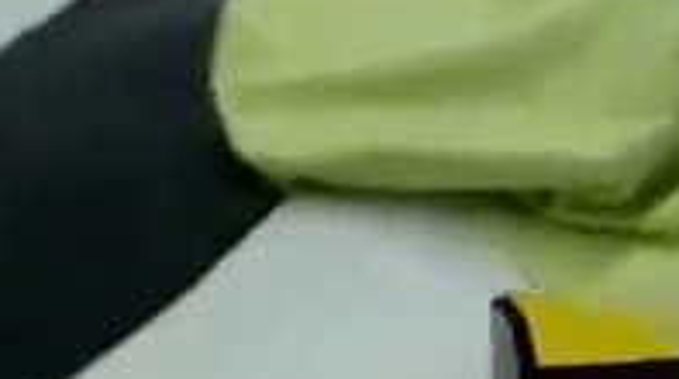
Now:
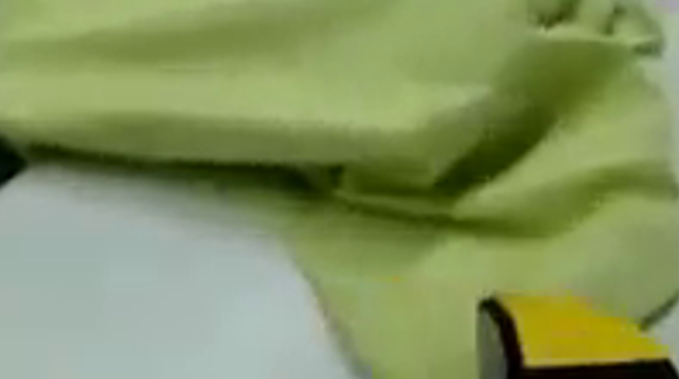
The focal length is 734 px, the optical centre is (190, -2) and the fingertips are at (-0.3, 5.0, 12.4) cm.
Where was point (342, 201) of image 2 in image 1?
[552, 219]
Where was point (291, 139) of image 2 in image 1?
[509, 168]
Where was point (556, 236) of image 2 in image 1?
out of view
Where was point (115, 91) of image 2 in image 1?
[360, 128]
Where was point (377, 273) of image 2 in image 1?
[579, 281]
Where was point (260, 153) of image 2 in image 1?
[486, 180]
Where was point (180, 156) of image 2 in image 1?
[421, 186]
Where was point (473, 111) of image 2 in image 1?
[655, 140]
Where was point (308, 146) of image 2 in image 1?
[524, 173]
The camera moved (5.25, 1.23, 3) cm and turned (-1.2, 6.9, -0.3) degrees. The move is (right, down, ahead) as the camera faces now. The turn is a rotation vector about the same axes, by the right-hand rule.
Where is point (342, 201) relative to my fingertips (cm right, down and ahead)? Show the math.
Same point in image 1: (552, 219)
Lens distortion: too large to triangulate
Depth ≈ 21.8 cm
Right of the camera ≈ 4.7 cm
Down from the camera ≈ 6.3 cm
From the fingertips = (right, down, depth) - fingertips = (4.7, 6.3, 21.8) - (-0.3, 5.0, 12.4) = (5.0, 1.3, 9.4) cm
Between the fingers? no
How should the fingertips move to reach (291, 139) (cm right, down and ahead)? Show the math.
Same point in image 1: (509, 168)
Lens distortion: too large to triangulate
Depth ≈ 21.0 cm
Right of the camera = (x - centre x) * depth / focal length = (291 - 190) * 21.0 / 734 = 2.9 cm
Down from the camera = (y - centre y) * depth / focal length = (139 - (-2)) * 21.0 / 734 = 4.0 cm
From the fingertips = (right, down, depth) - fingertips = (2.9, 4.0, 21.0) - (-0.3, 5.0, 12.4) = (3.2, -1.0, 8.6) cm
Between the fingers? no
